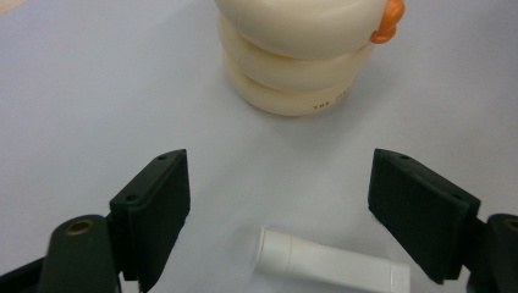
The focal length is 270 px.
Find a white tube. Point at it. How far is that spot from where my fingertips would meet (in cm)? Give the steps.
Where the fingertips would meet: at (283, 161), depth ≈ 11.2 cm
White tube: at (292, 256), depth ≈ 15.0 cm
Ahead = object depth − fingertip depth = 15.0 − 11.2 = 3.8 cm
Right of the fingertips ≈ 0.9 cm
Down from the fingertips ≈ 5.6 cm
Total distance = √(ahead² + right² + down²) = √(3.8² + 0.9² + 5.6²) = 6.8 cm
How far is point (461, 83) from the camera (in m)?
0.214
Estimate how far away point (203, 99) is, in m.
0.206
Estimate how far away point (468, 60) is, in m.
0.222
